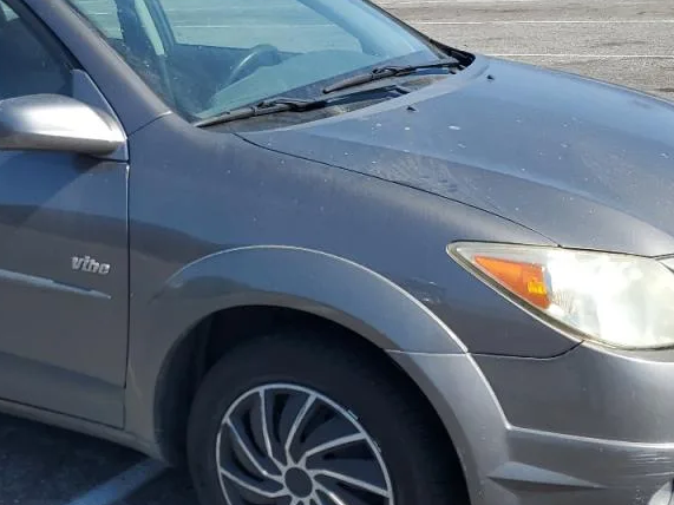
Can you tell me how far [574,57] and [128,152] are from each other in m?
10.3

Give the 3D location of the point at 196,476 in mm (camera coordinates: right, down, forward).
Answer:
(-363, 576, 3256)

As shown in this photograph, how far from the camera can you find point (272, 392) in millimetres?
3063

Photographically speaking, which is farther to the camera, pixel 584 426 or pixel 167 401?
pixel 167 401

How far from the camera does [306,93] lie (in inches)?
140

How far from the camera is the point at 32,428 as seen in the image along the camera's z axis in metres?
4.26

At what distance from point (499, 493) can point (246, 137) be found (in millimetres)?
1062

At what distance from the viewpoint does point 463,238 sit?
2821 millimetres

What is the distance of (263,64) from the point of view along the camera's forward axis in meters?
3.72

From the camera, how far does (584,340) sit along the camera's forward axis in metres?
2.74

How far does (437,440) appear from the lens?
2935mm

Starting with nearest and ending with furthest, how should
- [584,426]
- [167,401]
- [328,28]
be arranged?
[584,426]
[167,401]
[328,28]

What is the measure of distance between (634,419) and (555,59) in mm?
10478

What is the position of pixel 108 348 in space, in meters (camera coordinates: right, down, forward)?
(-0.60, 0.25, 3.29)

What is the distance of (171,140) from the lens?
3.19m

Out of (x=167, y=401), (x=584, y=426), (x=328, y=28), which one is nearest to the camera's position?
(x=584, y=426)

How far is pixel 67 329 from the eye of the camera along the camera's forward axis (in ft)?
11.0

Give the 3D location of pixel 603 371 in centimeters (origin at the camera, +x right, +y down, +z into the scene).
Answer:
(55, 25, 273)

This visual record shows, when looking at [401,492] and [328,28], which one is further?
[328,28]

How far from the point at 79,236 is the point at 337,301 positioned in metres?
0.78

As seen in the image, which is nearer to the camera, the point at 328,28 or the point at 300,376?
the point at 300,376

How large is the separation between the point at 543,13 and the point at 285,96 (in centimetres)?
1515

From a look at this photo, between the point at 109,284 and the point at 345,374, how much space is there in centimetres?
70
